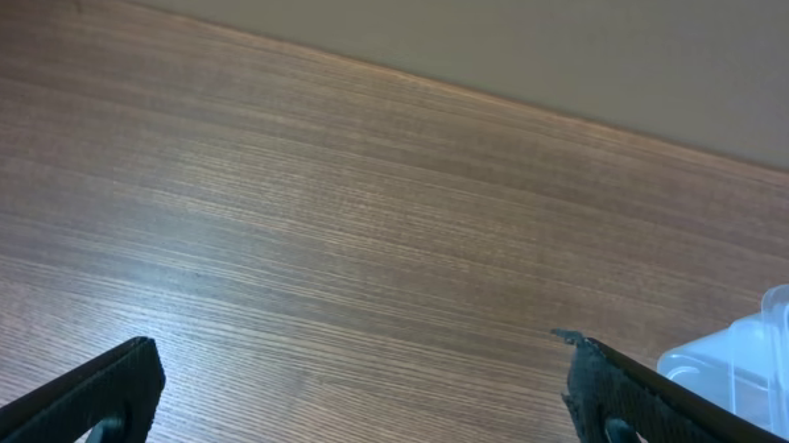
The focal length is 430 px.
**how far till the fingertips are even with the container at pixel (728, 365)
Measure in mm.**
136 millimetres

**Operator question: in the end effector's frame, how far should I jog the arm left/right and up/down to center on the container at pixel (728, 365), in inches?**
right by 9 inches and down by 6 inches

